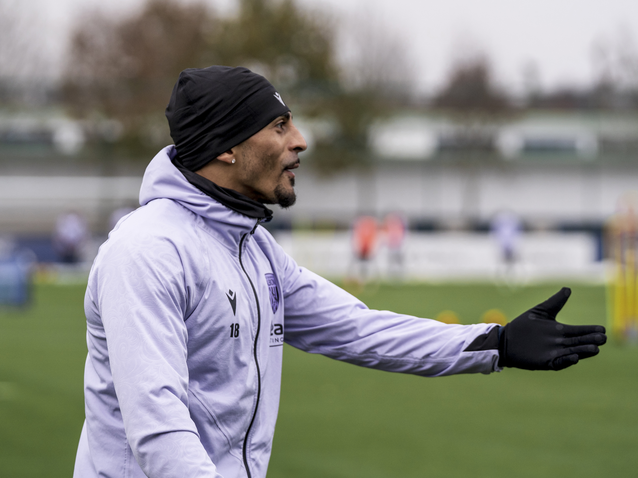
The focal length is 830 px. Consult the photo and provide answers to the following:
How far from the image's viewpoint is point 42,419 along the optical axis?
7.50 meters

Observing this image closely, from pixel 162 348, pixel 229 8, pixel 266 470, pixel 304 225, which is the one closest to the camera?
pixel 162 348

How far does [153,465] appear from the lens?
1.89 meters

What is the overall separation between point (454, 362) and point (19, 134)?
42824mm

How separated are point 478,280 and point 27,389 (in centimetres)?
2063

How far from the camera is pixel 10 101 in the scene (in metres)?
40.3

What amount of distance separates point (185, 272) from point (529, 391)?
772cm

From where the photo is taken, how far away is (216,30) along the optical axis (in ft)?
145

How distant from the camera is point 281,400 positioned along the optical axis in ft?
27.5

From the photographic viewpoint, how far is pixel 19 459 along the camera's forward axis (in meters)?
6.21

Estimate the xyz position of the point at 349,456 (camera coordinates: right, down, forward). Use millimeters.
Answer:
(234, 1664, 6352)

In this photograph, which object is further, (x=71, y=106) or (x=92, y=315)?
(x=71, y=106)

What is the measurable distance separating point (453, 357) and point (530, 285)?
23.0 m

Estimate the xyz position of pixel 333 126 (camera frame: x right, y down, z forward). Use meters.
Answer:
(0.72, -5.80, 42.75)

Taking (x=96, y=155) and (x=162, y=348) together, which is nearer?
(x=162, y=348)

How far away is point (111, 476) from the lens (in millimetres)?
2217

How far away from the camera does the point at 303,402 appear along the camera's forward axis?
8.41 metres

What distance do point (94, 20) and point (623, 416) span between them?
43480 mm

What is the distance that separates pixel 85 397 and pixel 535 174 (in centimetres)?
4317

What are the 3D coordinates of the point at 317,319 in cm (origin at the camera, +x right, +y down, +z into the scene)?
(-1, 27, 282)

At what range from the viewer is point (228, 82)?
7.83 feet

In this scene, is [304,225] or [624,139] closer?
[304,225]

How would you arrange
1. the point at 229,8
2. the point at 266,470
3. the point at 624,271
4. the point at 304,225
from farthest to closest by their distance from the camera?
the point at 229,8
the point at 304,225
the point at 624,271
the point at 266,470
